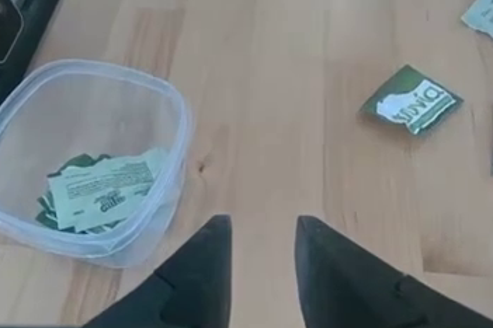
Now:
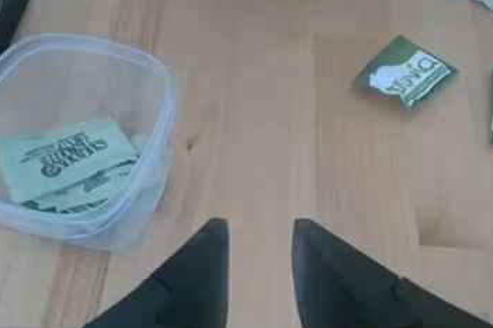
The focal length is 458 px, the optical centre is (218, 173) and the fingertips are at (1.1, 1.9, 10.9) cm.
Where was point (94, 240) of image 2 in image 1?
[109, 260]
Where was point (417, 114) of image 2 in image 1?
[423, 143]
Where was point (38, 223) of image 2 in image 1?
[57, 242]
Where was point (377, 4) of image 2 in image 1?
[385, 34]
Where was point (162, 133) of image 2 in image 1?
[176, 156]
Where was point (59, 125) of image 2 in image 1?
[77, 146]
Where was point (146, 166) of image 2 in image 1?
[162, 187]
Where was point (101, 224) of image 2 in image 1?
[116, 245]
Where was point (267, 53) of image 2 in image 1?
[278, 80]
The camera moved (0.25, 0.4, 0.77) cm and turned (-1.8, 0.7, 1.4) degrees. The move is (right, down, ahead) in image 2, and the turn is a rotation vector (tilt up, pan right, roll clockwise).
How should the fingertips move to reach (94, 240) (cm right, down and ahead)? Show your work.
Match in image 1: (109, 260)
Lens distortion: small, but the parallax is too slight for a reliable depth
Estimated depth ≈ 20.2 cm
Right of the camera = (x − centre x) × depth / focal length = (94 − 218) × 20.2 / 458 = -5.5 cm
Down from the camera = (y − centre y) × depth / focal length = (240 − 173) × 20.2 / 458 = 3.0 cm
Offset = (right, down, depth) − fingertips = (-5.5, 3.0, 20.2) − (1.1, 1.9, 10.9) = (-6.6, 1.1, 9.3) cm
Between the fingers? no
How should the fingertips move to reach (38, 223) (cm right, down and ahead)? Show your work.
Match in image 1: (57, 242)
Lens distortion: small
Corrected for the turn = (57, 242) rotated by (1.8, -0.7, -1.4) degrees = (53, 232)
Parallax in x = 53 − 38 = 15 px
Pixels from centre = 53 − 218 = -165 px
Depth = (focal length × move right − pixels from centre × move ahead) / parallax = (458 × 0.25 − (-165) × 0.77) / 15 = (114.5 − (-127.05)) / 15 = 241.55 / 15 = 16.1 cm
Right of the camera = (x − centre x) × depth / focal length = (38 − 218) × 16.1 / 458 = -6.3 cm
Down from the camera = (y − centre y) × depth / focal length = (223 − 173) × 16.1 / 458 = 1.8 cm
Offset = (right, down, depth) − fingertips = (-6.3, 1.8, 16.1) − (1.1, 1.9, 10.9) = (-7.4, -0.1, 5.2) cm
Between the fingers? no
